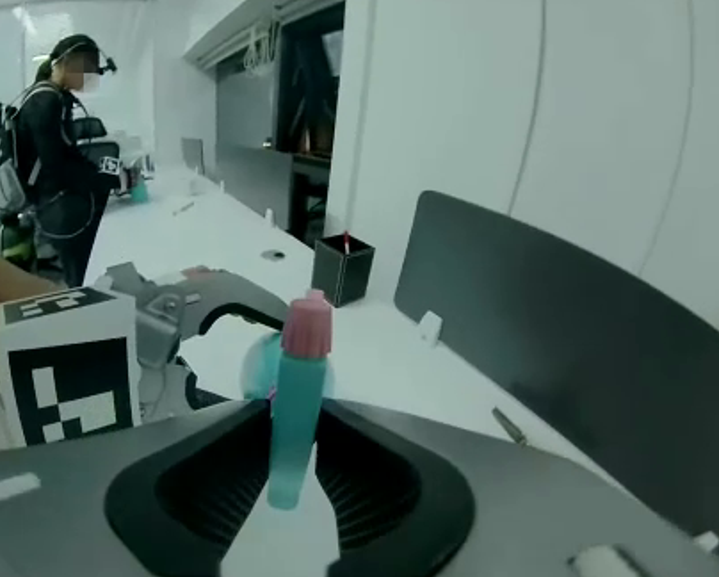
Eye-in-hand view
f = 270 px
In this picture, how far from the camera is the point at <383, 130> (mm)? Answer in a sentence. Along the camera's viewing axis, the point at <383, 130> is 692mm out.
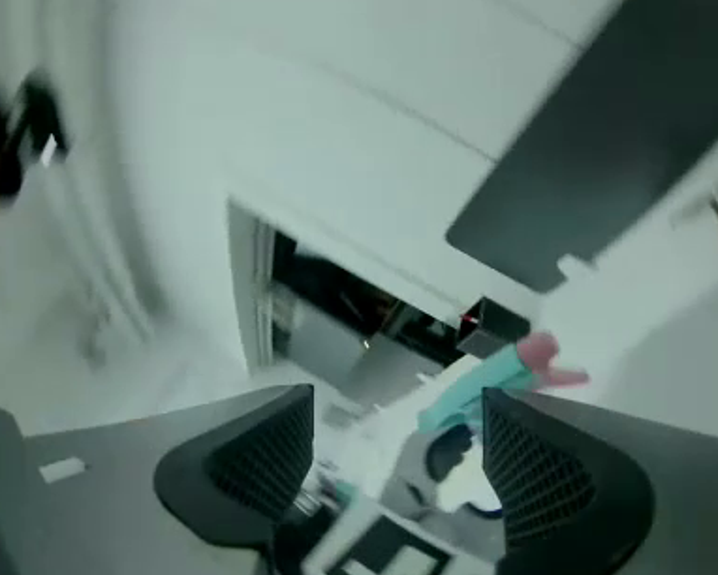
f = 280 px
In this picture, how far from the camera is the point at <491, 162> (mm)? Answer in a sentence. Along the camera's viewing axis, the point at <491, 162> is 556mm out.
